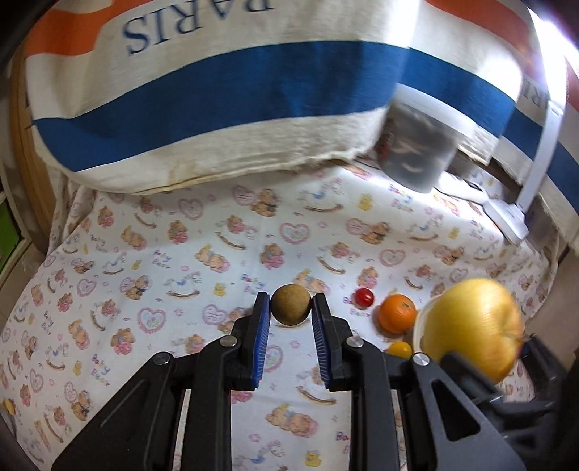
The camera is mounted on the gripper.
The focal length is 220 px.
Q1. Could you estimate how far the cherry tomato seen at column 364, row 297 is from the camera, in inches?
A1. 10 in

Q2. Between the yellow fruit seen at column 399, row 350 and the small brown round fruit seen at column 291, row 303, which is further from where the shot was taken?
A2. the yellow fruit

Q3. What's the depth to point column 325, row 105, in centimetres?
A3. 15 cm

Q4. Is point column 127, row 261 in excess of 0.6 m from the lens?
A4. no

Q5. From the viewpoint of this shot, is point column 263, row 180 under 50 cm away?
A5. yes

